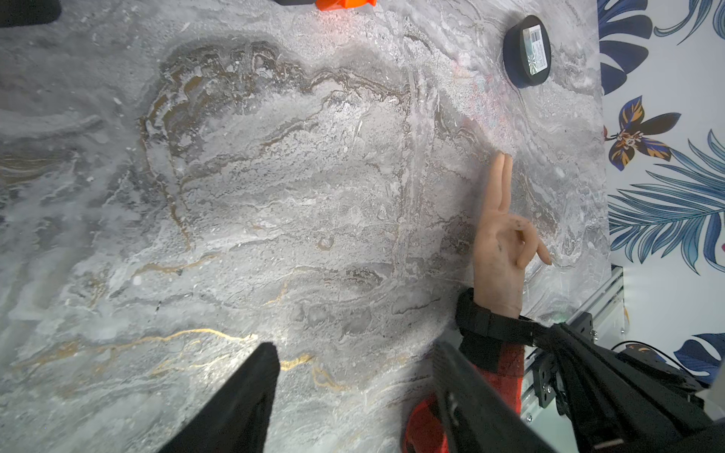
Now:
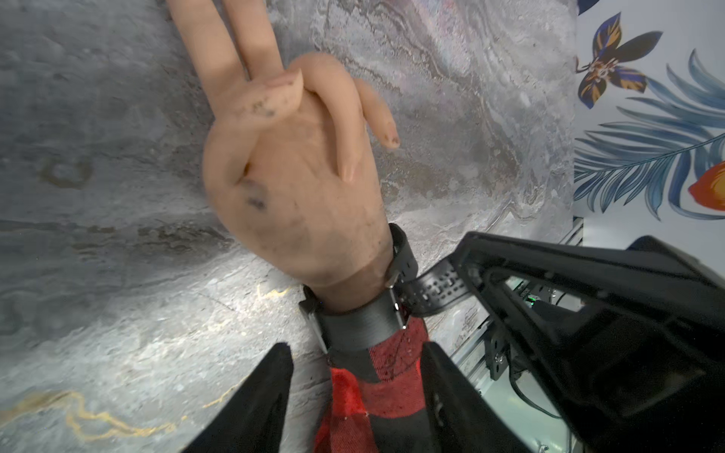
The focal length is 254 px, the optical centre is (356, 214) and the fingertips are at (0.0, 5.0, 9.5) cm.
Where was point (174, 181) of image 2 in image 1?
[361, 245]
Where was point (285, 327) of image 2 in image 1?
[403, 336]
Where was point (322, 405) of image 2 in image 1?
[421, 395]
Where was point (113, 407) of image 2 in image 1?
[328, 368]
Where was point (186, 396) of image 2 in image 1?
[356, 371]
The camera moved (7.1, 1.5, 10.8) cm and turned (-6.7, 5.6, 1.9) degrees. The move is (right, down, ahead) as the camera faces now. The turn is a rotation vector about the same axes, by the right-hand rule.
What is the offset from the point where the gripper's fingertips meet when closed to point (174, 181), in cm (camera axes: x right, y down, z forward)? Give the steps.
In image 1: (361, 245)
Lens distortion: small
Corrected for the turn = (361, 245) rotated by (6.7, -5.6, -1.9) degrees = (337, 215)
Parallax in x = 337 - 174 = 163 px
Pixels from centre = 337 - 356 = -19 px
Depth = (focal length · move right - pixels from centre · move ahead) / parallax = (254 · 7.1 - (-19) · 10.8) / 163 = (1803.4 - (-205.2)) / 163 = 2008.6 / 163 = 12.3 cm
Right of the camera = (x - centre x) · depth / focal length = (174 - 356) · 12.3 / 254 = -8.8 cm
Down from the camera = (y - centre y) · depth / focal length = (181 - 214) · 12.3 / 254 = -1.6 cm
From the fingertips = (right, down, depth) - fingertips = (-8.8, -1.6, 12.3) - (0.0, 5.0, 9.5) = (-8.8, -6.6, 2.8) cm
If I closed now, would that point be between the fingertips? no
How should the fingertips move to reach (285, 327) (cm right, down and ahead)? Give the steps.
In image 1: (403, 336)
Lens distortion: small
Corrected for the turn = (403, 336) rotated by (6.7, -5.6, -1.9) degrees = (379, 299)
Parallax in x = 379 - 285 = 94 px
Pixels from centre = 379 - 356 = 23 px
Depth = (focal length · move right - pixels from centre · move ahead) / parallax = (254 · 7.1 - 23 · 10.8) / 94 = (1803.4 - 248.4) / 94 = 1555 / 94 = 16.5 cm
Right of the camera ≈ -4.6 cm
Down from the camera ≈ 6.9 cm
From the fingertips = (right, down, depth) - fingertips = (-4.6, 6.9, 16.5) - (0.0, 5.0, 9.5) = (-4.6, 1.9, 7.0) cm
If I closed now, would that point be between the fingertips? no
